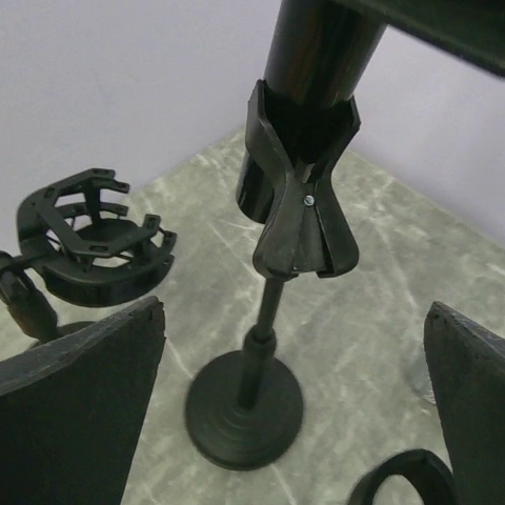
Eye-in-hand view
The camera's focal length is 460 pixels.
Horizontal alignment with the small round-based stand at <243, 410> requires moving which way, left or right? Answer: left
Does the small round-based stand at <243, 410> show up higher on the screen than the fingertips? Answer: no
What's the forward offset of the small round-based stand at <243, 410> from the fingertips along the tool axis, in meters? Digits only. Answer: 0.069
